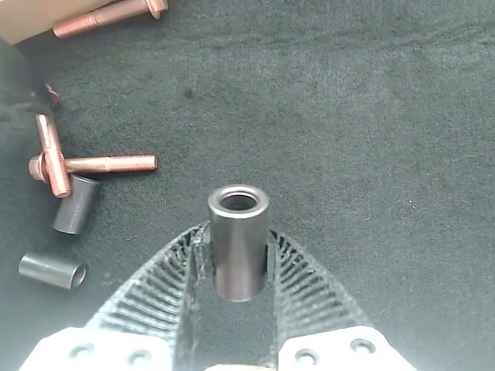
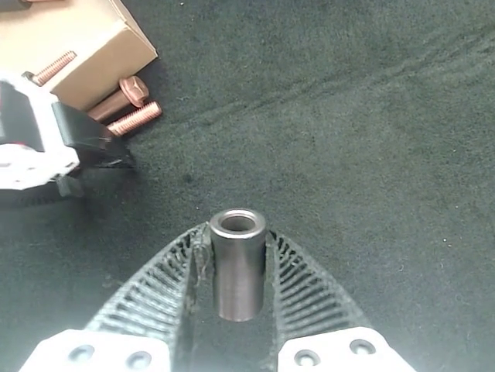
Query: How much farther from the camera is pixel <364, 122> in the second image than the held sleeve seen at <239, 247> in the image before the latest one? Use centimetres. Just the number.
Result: 9.8
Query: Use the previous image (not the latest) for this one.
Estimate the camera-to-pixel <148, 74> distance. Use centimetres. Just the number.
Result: 23.3
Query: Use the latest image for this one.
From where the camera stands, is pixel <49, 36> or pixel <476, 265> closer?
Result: pixel <476, 265>
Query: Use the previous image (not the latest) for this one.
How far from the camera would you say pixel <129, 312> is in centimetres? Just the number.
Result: 8.6
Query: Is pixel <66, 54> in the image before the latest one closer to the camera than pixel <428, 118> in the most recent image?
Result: Nope.
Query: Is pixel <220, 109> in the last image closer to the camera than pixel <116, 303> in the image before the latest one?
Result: Nope.
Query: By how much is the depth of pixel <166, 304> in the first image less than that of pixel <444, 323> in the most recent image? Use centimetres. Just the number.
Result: 10.6
